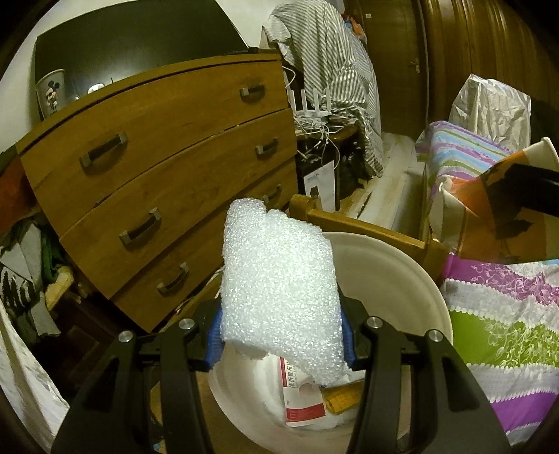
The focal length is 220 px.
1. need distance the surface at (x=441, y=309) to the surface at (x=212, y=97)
About 0.597 metres apart.
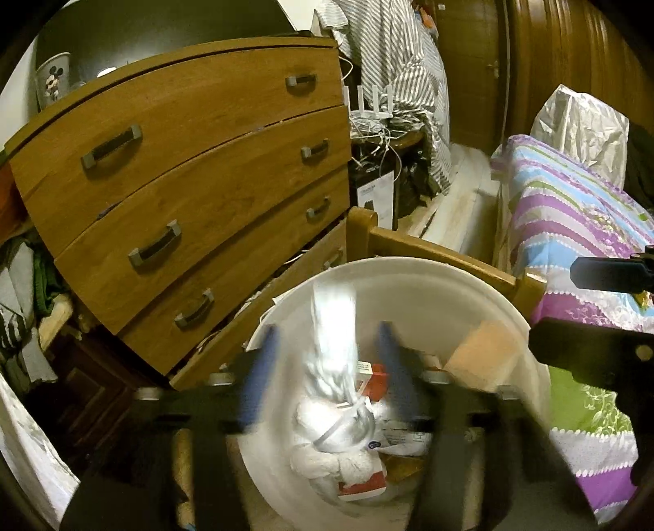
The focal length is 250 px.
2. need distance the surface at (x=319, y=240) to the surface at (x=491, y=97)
About 2.347 metres apart.
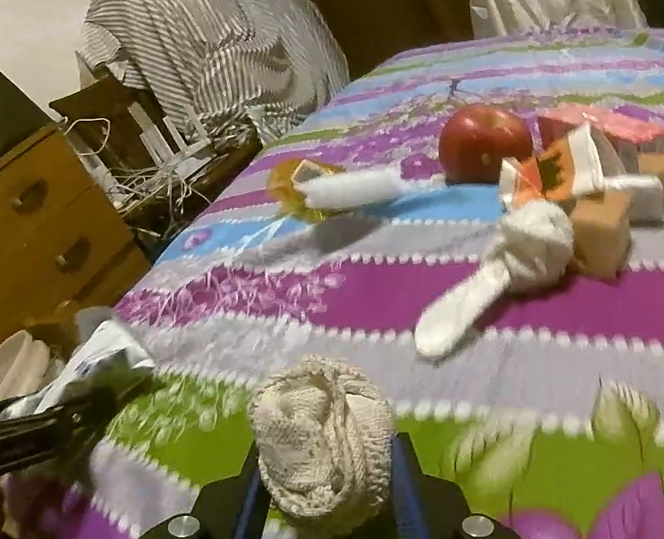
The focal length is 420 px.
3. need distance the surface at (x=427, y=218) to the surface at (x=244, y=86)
About 1.326 metres apart.
